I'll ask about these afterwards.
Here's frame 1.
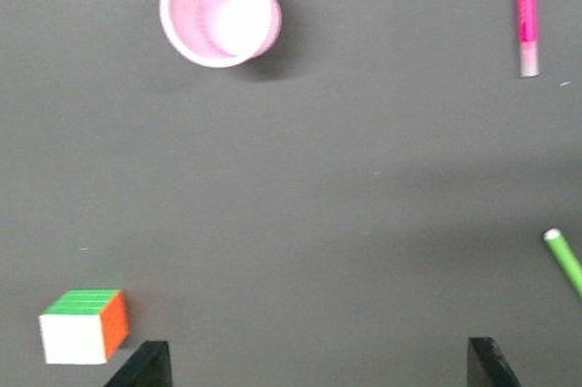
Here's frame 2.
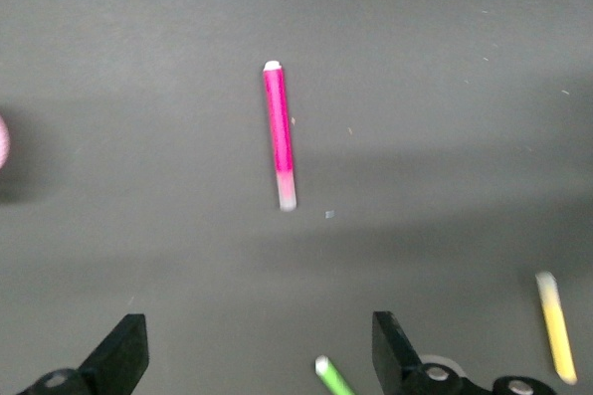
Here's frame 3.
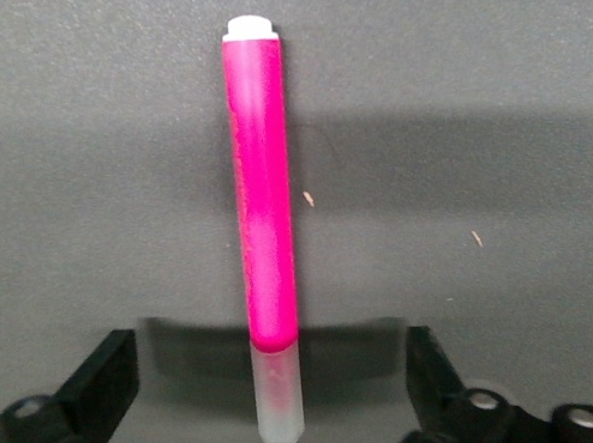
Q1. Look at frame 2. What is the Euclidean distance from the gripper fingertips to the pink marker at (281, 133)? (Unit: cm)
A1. I'd put it at 21.7 centimetres.

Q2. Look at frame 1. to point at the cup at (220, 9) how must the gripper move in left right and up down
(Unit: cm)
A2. Move the gripper 12.5 centimetres left and 20.4 centimetres up.

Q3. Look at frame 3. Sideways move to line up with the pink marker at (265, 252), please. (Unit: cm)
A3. For the pink marker at (265, 252): 0.1 centimetres left.

